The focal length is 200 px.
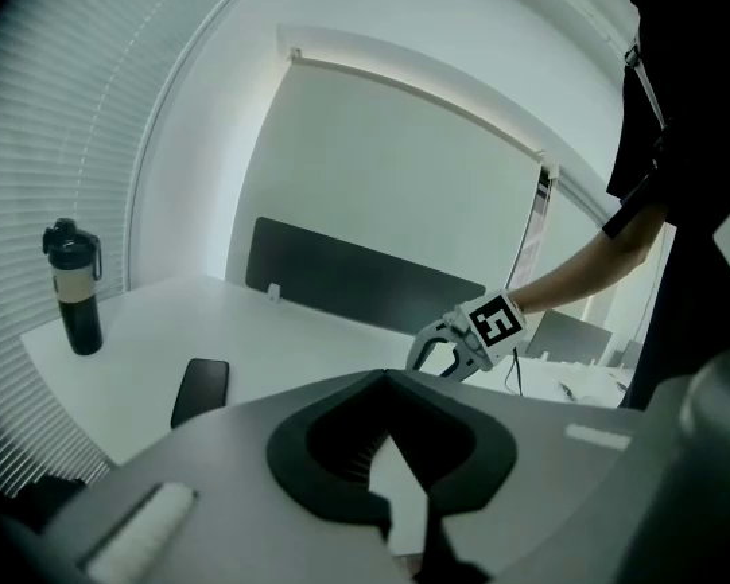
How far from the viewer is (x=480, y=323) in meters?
0.236

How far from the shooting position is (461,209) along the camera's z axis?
0.767 m

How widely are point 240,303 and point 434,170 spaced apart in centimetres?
86.1

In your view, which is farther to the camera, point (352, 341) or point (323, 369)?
point (352, 341)

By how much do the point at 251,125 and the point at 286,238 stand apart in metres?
0.551

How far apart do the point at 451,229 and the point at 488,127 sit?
21.59 inches

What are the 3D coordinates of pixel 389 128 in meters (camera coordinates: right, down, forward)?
(0.086, -0.665, 0.673)

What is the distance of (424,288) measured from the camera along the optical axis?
652 mm

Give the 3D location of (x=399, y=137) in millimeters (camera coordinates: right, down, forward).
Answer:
(127, -627, 684)

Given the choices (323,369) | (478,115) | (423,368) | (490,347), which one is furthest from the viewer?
(478,115)

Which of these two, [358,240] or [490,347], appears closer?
[490,347]

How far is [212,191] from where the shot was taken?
61.4cm

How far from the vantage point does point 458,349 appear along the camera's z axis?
28.8 cm

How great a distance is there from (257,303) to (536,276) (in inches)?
51.09

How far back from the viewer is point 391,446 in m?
0.291

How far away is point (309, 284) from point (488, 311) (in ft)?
1.769

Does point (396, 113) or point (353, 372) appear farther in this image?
point (396, 113)

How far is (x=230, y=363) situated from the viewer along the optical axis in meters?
0.355

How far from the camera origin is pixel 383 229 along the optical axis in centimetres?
78.6

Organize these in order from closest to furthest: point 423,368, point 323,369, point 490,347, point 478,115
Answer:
point 490,347 → point 323,369 → point 423,368 → point 478,115

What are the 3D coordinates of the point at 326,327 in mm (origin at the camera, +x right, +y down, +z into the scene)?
(-115, 107, 605)

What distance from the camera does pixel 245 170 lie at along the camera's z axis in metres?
0.707

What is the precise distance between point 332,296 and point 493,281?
75.1 cm
